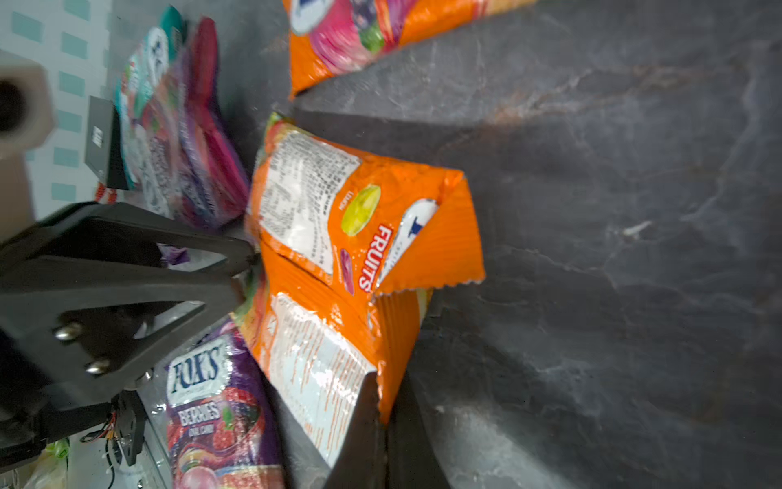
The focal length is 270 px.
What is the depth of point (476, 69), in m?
0.11
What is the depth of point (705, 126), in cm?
7.3
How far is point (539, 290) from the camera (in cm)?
9.5
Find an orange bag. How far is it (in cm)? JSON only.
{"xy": [362, 225], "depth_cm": 9.5}
